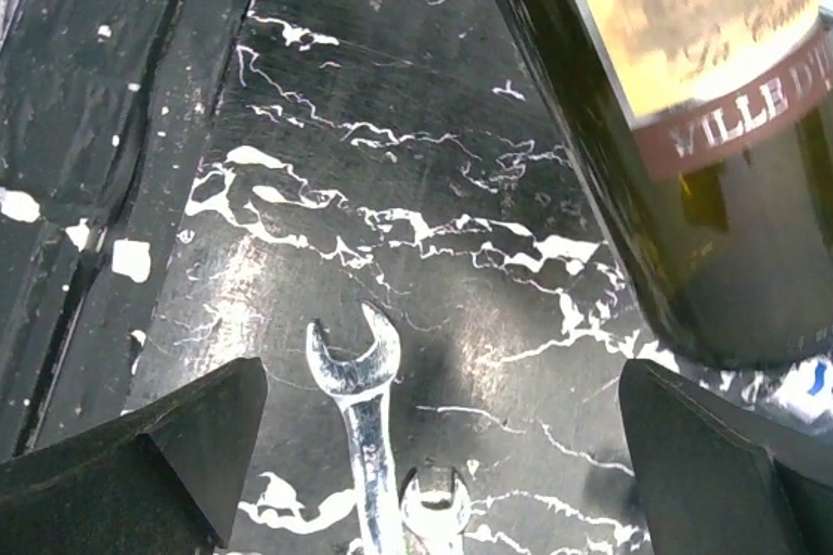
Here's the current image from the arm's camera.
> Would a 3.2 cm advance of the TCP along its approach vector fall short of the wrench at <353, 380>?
yes
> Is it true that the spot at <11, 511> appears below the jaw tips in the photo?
yes
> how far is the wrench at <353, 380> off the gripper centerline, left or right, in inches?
left: 1.6 in
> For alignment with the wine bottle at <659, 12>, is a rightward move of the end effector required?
yes
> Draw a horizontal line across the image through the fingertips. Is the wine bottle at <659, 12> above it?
yes
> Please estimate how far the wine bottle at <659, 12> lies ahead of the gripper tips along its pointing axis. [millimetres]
56 mm
